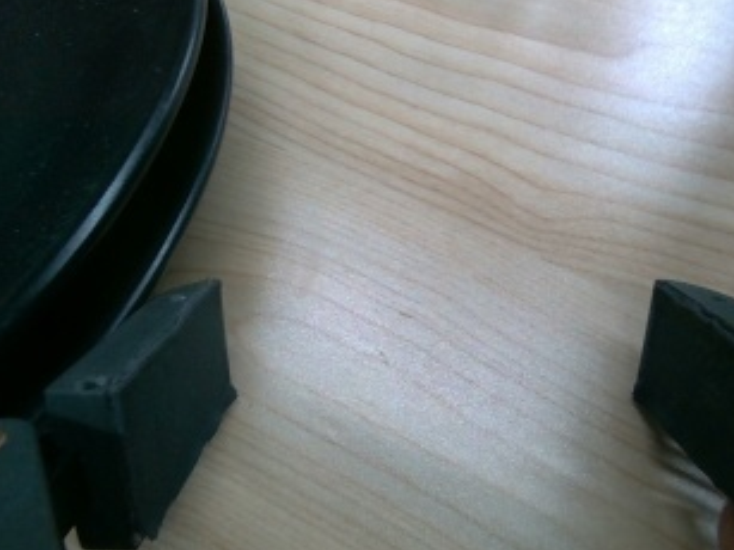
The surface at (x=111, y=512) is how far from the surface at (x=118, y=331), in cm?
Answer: Around 2.4cm.
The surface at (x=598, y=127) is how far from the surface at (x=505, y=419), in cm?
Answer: Around 8.1cm.
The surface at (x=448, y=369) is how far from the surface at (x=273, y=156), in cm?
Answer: Around 6.9cm.
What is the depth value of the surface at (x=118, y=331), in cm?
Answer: Around 7.4cm.
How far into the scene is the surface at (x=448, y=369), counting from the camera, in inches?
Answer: Around 4.0in.
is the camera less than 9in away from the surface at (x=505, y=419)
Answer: Yes.
